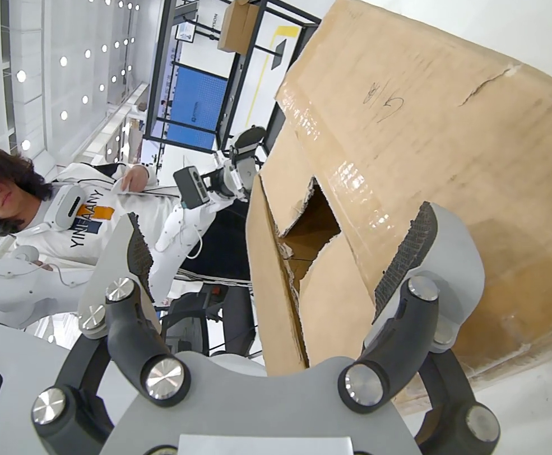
How far from the camera would you say point (x=504, y=417) is? 23.3 cm.
For this image, determine the depth of point (x=246, y=196). 48.2 cm.
For the log: distance between point (x=246, y=196) and point (x=9, y=398)? 41.8 cm.
the depth at point (x=232, y=29)? 110.8 cm.
How far is point (x=9, y=398) from where the picture was taken? 32.4 cm.
